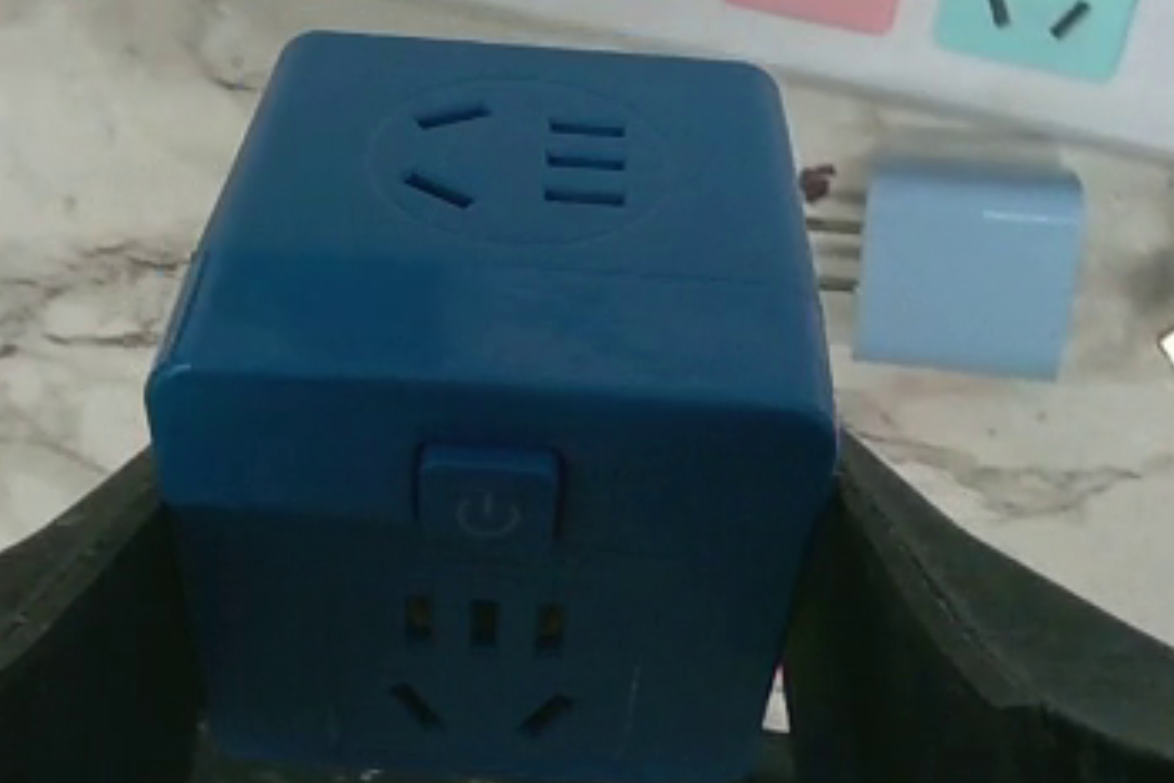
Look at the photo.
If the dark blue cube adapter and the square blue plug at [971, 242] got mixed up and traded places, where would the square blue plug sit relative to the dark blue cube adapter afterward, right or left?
left

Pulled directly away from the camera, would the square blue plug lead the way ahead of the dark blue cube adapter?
yes

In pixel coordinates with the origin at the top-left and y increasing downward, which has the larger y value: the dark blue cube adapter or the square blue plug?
the dark blue cube adapter

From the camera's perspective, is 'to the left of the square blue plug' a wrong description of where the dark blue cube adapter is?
no

